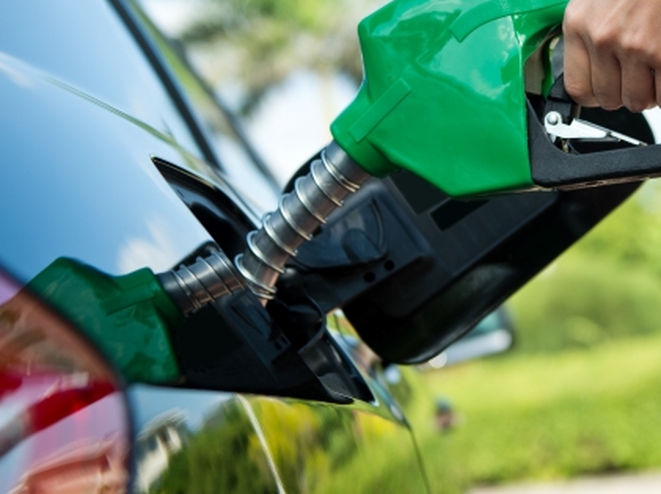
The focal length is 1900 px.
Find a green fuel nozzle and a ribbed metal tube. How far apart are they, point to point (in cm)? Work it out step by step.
Green fuel nozzle: pixel (496, 105), depth ≈ 102.8 cm
Ribbed metal tube: pixel (299, 218), depth ≈ 104.2 cm
Difference across the image ≈ 12.5 cm
Depth difference = 104.2 − 102.8 = 1.4 cm
Total distance = √(difference across the image² + depth difference²) = √(12.5² + 1.4²) = 12.6 cm
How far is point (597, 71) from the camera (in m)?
0.99
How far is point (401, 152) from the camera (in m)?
1.05
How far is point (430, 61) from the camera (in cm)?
105.2
